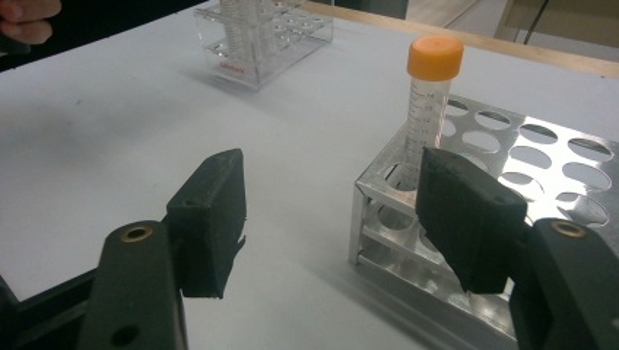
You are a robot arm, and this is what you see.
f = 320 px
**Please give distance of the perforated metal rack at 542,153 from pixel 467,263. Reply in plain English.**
About 11.7cm.

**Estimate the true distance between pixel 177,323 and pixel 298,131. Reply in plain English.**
~25.7cm

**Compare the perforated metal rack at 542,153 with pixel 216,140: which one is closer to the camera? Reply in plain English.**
The perforated metal rack at 542,153 is nearer.

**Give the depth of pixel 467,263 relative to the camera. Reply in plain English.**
I'd estimate 7.9cm.

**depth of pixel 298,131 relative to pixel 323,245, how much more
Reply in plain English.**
I'd say 8.7cm.

